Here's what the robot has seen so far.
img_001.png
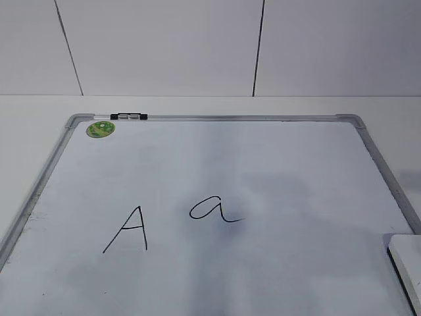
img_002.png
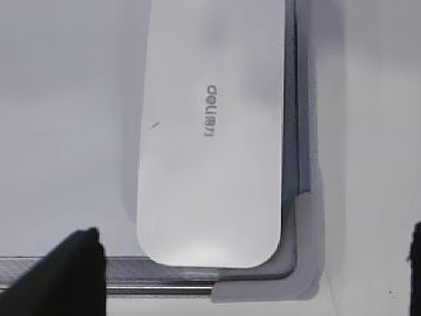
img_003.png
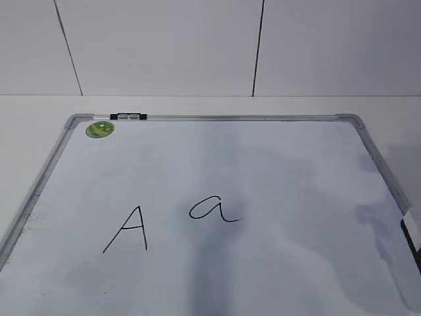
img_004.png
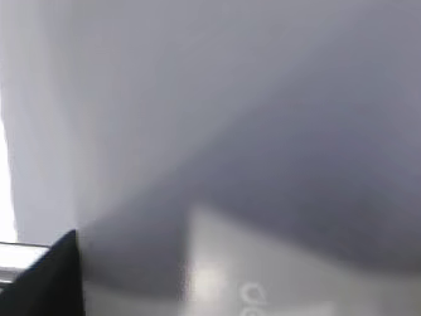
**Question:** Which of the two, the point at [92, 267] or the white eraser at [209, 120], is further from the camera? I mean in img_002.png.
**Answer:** The white eraser at [209, 120] is the more distant one.

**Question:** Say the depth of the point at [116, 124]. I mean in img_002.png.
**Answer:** Approximately 30.3 centimeters.

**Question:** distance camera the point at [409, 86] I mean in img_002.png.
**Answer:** It's 29.3 centimeters away.

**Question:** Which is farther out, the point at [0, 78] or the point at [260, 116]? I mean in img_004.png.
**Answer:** Probably the point at [0, 78].

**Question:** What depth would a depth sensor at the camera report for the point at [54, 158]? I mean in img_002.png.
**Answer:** Roughly 30.5 centimeters from the viewpoint.

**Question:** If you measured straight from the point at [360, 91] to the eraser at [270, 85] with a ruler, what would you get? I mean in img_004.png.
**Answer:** About 1.4 centimeters, straight-line.

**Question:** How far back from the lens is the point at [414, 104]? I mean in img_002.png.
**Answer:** Roughly 29.1 centimeters.

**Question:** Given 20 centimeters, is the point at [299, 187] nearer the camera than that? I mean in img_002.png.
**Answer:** no

